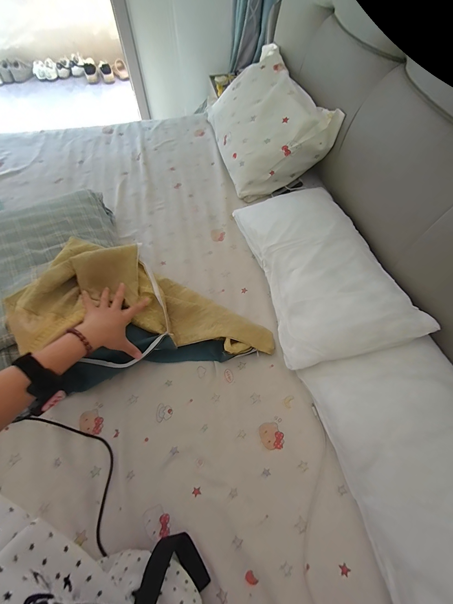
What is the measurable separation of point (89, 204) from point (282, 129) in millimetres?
599

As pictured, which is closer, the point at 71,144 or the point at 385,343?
the point at 385,343

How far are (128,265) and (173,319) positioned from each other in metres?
0.162

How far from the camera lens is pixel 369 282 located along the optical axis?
1.952ft

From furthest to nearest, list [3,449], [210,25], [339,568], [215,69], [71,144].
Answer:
[215,69]
[210,25]
[71,144]
[3,449]
[339,568]

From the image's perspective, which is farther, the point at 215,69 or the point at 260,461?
the point at 215,69

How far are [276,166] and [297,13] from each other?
0.496 metres

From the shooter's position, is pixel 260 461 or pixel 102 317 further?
pixel 260 461

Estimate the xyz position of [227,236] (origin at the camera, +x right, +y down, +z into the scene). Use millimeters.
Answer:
(2, -203, 823)

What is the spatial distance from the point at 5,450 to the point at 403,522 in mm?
725

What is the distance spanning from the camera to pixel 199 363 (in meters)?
0.629

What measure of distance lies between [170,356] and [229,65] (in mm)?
1514

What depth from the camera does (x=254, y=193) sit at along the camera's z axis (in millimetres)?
863

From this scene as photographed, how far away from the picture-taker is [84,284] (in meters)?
0.532

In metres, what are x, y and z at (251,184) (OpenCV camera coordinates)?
(0.082, -0.378, 0.849)

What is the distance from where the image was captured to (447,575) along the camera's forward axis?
371mm

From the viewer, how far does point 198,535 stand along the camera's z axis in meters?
0.470

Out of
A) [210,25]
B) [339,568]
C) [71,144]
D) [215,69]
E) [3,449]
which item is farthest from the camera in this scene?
[215,69]

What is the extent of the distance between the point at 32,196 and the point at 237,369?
2.961 ft

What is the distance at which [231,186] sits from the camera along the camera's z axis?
921 mm

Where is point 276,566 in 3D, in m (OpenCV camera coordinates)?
(0.086, 0.451, 0.448)

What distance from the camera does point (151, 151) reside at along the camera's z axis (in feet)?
3.363

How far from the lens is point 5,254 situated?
2.059 ft
